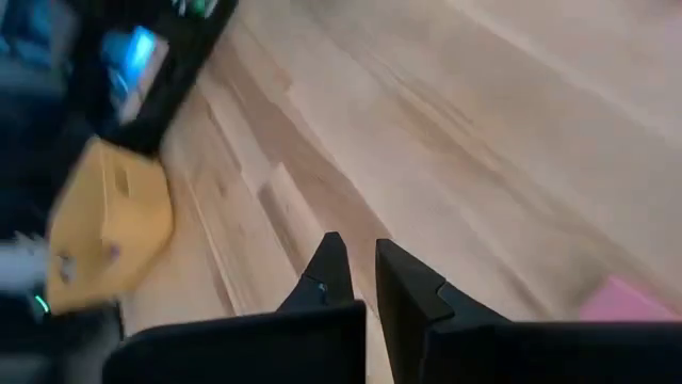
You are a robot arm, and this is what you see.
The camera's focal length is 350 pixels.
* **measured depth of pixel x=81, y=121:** 172.4 cm.
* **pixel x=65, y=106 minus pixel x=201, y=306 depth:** 172.0 cm.
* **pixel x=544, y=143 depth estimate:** 18.3 cm.
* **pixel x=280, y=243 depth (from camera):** 30.1 cm.
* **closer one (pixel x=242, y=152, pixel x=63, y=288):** Pixel x=242, y=152.
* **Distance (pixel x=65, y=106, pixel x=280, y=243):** 250.4 cm.
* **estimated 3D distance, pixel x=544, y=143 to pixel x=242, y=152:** 27.7 cm.
